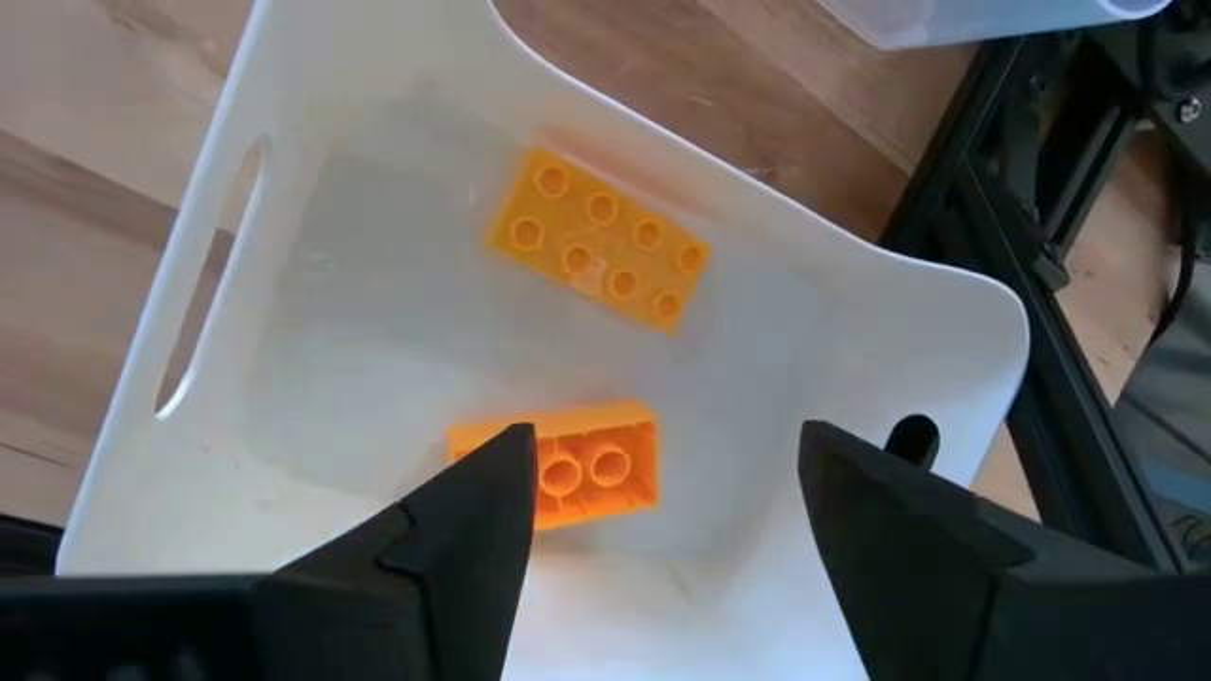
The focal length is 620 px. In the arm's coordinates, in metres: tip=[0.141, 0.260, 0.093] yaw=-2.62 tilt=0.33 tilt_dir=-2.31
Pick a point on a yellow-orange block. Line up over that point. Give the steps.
Yellow-orange block: pixel (598, 441)
Going straight down, the gripper lands at: (554, 321)
Error right in the picture ≈ 0.008 m
Error up in the picture ≈ -0.035 m
Picture right, in the arm's axes = (cos(yaw), sin(yaw)) = (cos(-2.62), sin(-2.62)) = (-0.867, -0.498)
Picture up, in the arm's axes = (-sin(yaw), cos(yaw)) = (0.498, -0.867)
Move = error right * picture right + error up * picture up = 0.008 * (-0.867, -0.498) + (-0.035) * (0.498, -0.867) = (-0.024, 0.026) m
New position = tip + move = (0.141, 0.260) + (-0.024, 0.026) = (0.117, 0.286) m
Distance to move = sqrt((-0.024)^2 + 0.026^2) = 0.035 m
Lined up before the move (within 0.02 m)? 0.035 >= 0.02, so no
